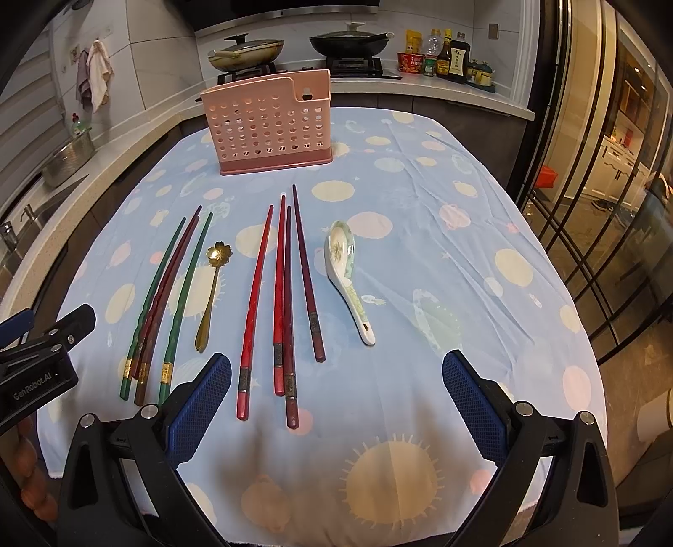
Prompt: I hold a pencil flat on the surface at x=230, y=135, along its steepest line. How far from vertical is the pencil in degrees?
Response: around 1 degree

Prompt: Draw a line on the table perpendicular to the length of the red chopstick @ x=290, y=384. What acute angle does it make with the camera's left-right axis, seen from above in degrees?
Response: around 2 degrees

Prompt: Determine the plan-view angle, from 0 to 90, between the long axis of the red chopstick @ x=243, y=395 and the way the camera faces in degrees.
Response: around 7 degrees

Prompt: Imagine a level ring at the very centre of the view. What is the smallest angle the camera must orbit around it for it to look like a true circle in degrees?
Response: around 39 degrees

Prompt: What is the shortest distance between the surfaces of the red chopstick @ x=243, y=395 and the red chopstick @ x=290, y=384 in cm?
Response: around 1.3 cm

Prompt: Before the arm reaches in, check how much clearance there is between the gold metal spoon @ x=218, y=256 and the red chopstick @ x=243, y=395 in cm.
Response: around 3.4 cm

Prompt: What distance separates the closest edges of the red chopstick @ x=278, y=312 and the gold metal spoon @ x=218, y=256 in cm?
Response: around 5.0 cm

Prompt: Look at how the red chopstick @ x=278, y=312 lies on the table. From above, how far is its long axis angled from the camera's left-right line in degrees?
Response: around 84 degrees

